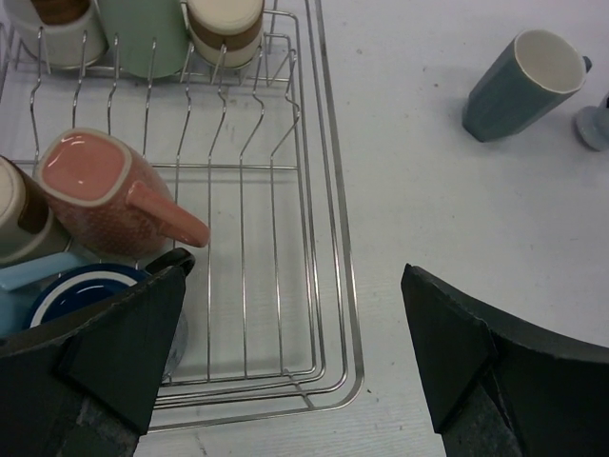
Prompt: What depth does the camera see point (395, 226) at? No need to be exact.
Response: about 40 cm

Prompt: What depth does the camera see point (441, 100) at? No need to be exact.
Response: about 47 cm

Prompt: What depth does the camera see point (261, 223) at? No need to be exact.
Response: about 37 cm

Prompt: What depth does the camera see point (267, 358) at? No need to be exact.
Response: about 33 cm

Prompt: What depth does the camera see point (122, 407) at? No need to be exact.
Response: about 10 cm

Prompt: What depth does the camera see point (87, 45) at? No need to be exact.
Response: about 34 cm

